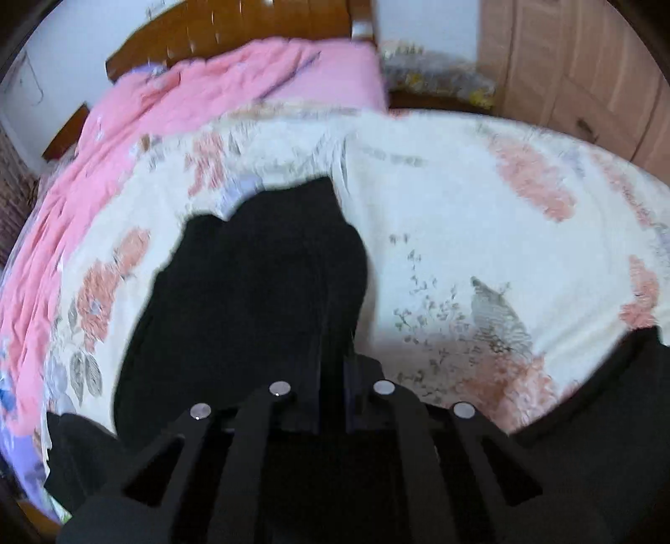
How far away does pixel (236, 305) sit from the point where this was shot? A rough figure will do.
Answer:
about 16 centimeters
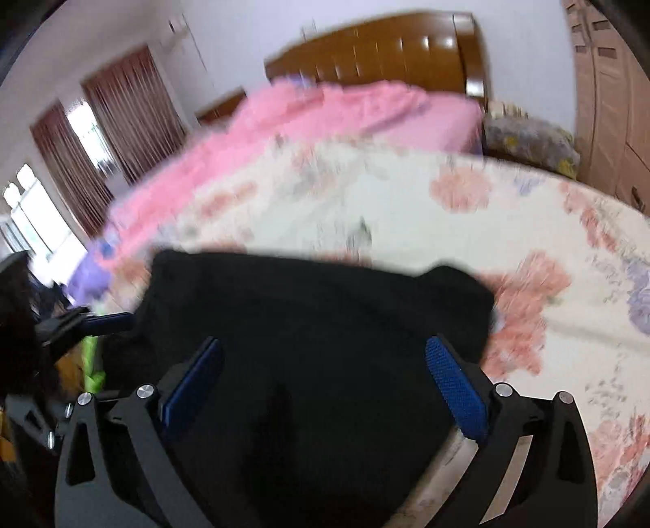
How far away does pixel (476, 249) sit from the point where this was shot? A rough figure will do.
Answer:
about 21 centimeters
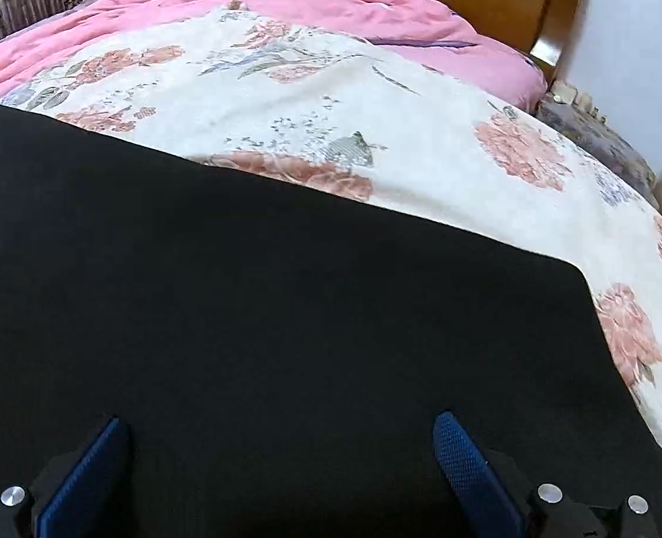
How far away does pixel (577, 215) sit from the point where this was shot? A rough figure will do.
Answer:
about 23 centimeters
